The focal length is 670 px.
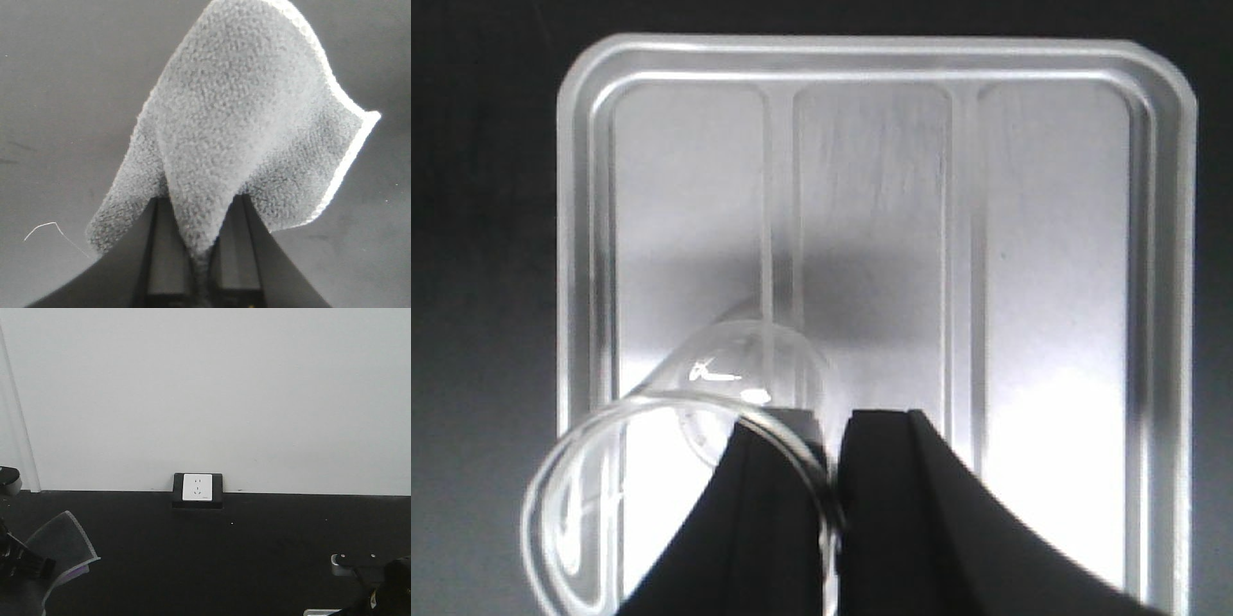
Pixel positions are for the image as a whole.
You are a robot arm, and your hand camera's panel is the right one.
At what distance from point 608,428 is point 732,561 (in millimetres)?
102

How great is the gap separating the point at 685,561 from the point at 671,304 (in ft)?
0.314

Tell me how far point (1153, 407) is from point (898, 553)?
0.113 meters

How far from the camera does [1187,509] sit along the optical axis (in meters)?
0.172

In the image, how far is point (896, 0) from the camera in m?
0.167

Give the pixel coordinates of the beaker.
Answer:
(649, 483)

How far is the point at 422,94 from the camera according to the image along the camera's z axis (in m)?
0.171

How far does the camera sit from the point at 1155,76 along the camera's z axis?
165mm

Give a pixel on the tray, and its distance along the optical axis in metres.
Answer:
(1058, 249), 0.168 metres

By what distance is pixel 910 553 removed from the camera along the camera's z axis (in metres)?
0.083

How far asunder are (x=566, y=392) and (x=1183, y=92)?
168 millimetres

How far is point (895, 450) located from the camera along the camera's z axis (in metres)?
0.105

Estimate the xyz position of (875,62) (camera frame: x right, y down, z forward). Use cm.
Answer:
(1.3, -6.1, 16.5)

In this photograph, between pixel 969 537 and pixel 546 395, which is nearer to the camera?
pixel 969 537

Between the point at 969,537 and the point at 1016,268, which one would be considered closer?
the point at 969,537

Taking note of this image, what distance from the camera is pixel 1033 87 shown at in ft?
0.544

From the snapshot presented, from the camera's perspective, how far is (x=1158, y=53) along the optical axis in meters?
0.166

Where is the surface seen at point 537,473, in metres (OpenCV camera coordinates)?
(-0.072, 0.042, 0.174)
